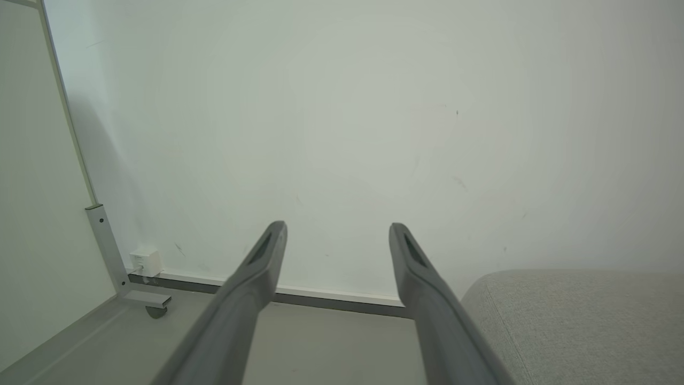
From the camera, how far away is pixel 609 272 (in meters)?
0.402

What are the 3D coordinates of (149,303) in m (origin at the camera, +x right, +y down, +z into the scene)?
(-0.598, 0.282, 0.799)

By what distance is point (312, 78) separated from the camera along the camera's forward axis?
625 mm

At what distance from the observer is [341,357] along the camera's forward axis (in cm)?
68.6

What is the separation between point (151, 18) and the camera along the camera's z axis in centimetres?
65.4

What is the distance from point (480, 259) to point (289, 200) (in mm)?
546

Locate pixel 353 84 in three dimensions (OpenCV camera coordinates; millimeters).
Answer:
(28, -302, 612)

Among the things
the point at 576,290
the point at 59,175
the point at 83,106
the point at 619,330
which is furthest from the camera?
the point at 83,106

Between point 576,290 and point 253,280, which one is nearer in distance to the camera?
point 253,280

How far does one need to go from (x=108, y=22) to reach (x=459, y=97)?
37.44 inches

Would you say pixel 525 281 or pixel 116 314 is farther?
pixel 116 314

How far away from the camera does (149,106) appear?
74.6 centimetres

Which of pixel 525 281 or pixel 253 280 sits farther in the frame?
pixel 525 281

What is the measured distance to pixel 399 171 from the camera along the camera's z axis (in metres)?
0.660

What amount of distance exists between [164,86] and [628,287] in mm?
1075

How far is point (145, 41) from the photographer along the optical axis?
681 millimetres

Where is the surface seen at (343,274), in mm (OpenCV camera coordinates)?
(7, 187, 803)

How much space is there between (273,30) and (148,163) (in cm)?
56.6

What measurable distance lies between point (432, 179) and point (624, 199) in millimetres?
433

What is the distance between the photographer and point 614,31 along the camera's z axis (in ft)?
1.535

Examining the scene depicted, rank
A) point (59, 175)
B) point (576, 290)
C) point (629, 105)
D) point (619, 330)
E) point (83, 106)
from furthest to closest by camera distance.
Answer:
point (83, 106)
point (59, 175)
point (629, 105)
point (576, 290)
point (619, 330)

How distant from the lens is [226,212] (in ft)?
2.673

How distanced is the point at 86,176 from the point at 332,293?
2.606 feet
